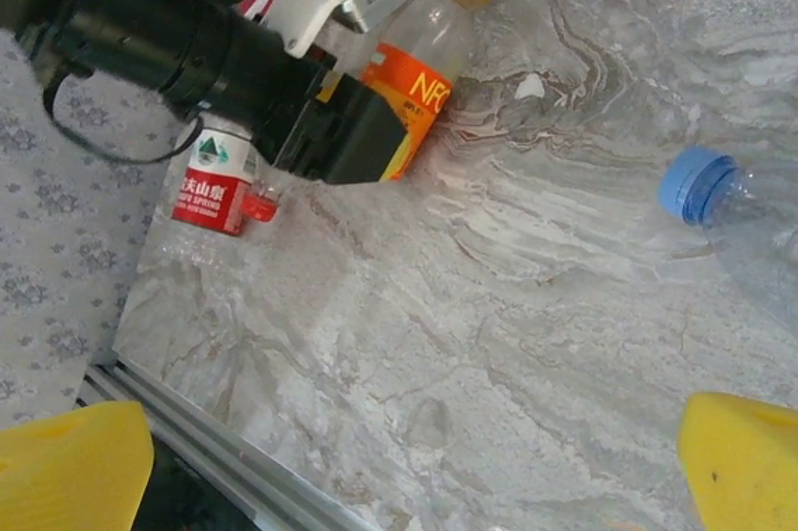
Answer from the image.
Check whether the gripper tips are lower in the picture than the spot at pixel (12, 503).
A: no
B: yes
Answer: A
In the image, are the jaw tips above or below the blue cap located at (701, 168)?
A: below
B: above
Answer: A
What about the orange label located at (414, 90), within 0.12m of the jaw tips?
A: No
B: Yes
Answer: A
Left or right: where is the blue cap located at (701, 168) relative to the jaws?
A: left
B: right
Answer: B
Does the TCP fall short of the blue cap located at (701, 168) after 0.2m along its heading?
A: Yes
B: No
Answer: B
